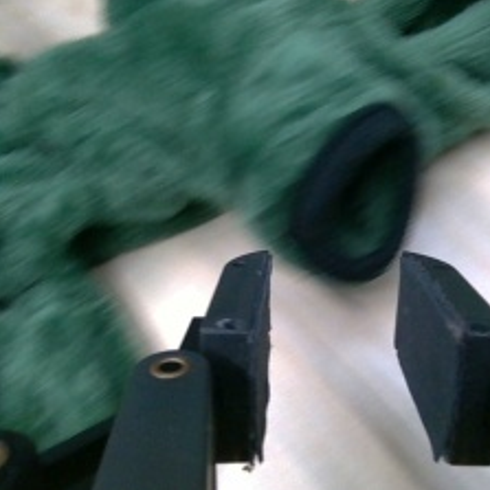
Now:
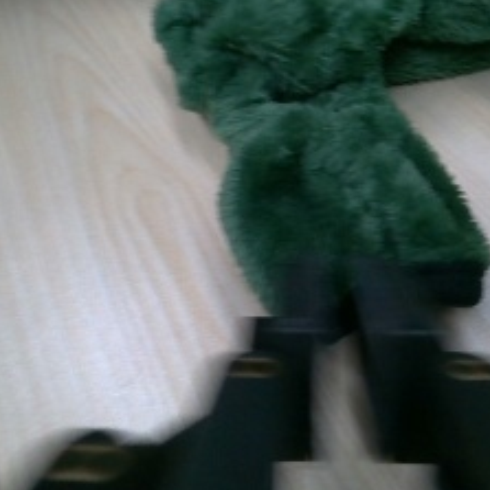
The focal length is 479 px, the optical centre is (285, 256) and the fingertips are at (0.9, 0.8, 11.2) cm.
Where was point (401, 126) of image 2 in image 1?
[92, 319]
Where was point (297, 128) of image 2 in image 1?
out of view
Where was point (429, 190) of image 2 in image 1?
[101, 395]
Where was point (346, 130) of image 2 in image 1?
[37, 338]
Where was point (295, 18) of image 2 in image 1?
out of view
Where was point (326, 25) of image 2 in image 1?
[4, 236]
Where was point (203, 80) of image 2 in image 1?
out of view
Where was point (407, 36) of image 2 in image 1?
[94, 227]
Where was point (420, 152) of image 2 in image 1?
[108, 346]
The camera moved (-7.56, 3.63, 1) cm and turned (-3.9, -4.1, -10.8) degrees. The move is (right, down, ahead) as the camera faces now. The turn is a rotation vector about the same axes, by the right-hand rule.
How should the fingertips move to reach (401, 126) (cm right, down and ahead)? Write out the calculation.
In image 1: (92, 319)
Lens distortion: small
With the camera's turn undone = (92, 319) rotated by (3.9, 4.1, 10.8) degrees = (126, 252)
Disparity in x = 126 − 401 = -275 px
Pixels from centre = 126 − 285 = -159 px
Depth = (focal length × move right − pixels from centre × move ahead) ÷ disparity = (479 × (-7.56) − (-159) × 1) ÷ (-275) = (-3621.24 − (-159)) ÷ (-275) = -3462.24 ÷ (-275) = 12.6 cm
Right of the camera = (x − centre x) × depth ÷ focal length = (401 − 285) × 12.6 ÷ 479 = 3.1 cm
Down from the camera = (y − centre y) × depth ÷ focal length = (126 − 256) × 12.6 ÷ 479 = -3.4 cm
From the fingertips = (right, down, depth) − fingertips = (3.1, -3.4, 12.6) − (0.9, 0.8, 11.2) = (2.2, -4.2, 1.4) cm
Would the fingertips close on that exact spot? no
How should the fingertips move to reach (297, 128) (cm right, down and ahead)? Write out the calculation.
In image 1: out of view, so can't triangulate
Depth ≈ 12.7 cm
Right of the camera = (x − centre x) × depth ÷ focal length = (297 − 285) × 12.7 ÷ 479 = 0.3 cm
Down from the camera = (y − centre y) × depth ÷ focal length = (128 − 256) × 12.7 ÷ 479 = -3.4 cm
From the fingertips = (right, down, depth) − fingertips = (0.3, -3.4, 12.7) − (0.9, 0.8, 11.2) = (-0.6, -4.2, 1.5) cm
Would the fingertips close on that exact spot? no
